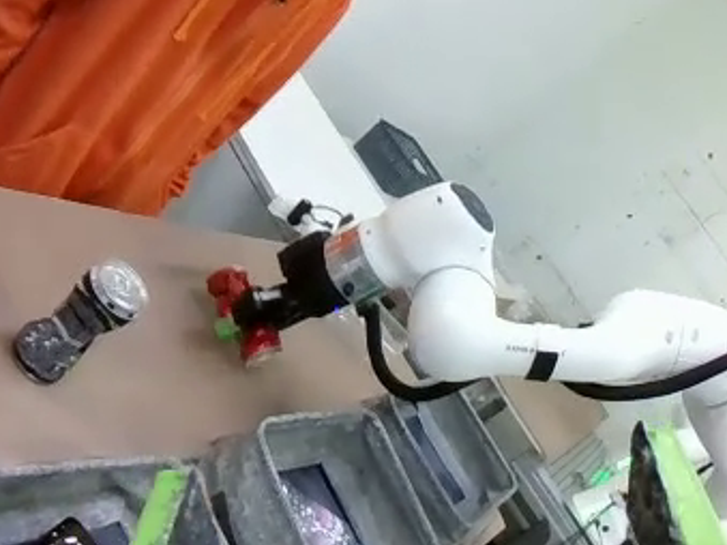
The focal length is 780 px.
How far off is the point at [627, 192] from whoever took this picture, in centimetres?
Approximately 343.4 centimeters.

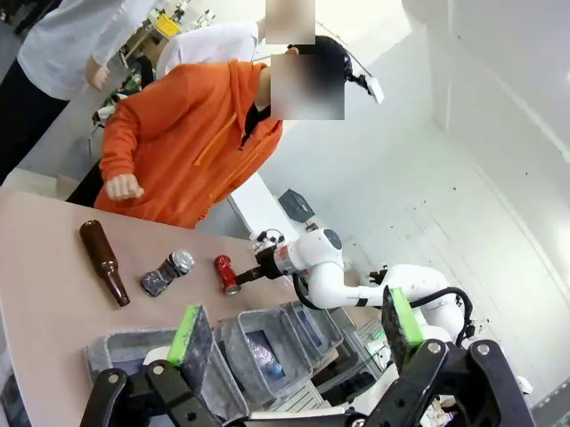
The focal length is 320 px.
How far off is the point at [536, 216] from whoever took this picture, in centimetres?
Approximately 244.8 centimeters.

